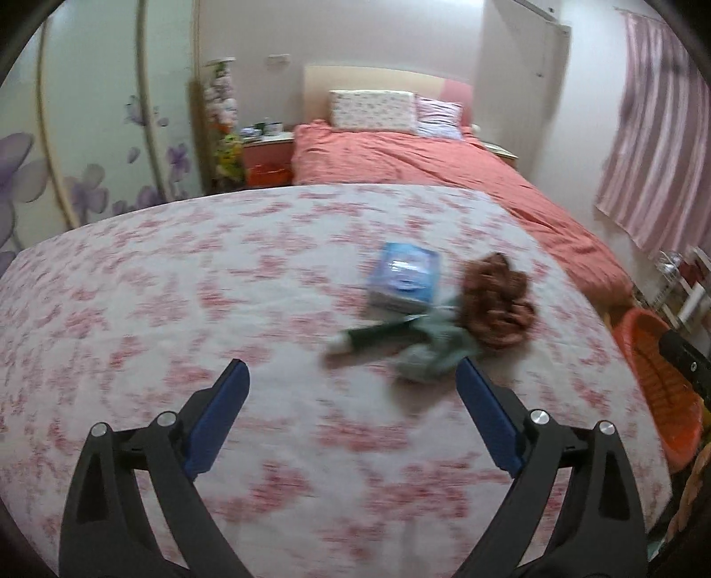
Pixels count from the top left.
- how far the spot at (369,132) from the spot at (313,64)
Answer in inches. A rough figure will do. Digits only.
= 30
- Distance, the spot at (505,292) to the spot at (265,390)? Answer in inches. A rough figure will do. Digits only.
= 8
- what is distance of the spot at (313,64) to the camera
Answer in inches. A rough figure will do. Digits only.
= 61
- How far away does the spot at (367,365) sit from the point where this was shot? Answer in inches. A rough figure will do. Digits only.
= 7
